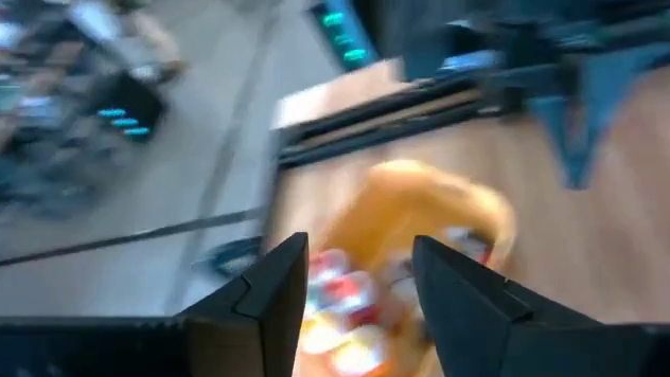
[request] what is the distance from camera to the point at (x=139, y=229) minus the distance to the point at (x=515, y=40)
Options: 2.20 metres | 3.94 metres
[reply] 2.20 metres
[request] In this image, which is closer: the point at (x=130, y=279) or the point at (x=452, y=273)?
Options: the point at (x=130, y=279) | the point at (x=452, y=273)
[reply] the point at (x=452, y=273)
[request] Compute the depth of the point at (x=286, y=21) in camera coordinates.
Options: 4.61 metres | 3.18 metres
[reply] 3.18 metres
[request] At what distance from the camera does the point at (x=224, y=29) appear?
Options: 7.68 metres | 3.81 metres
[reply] 3.81 metres
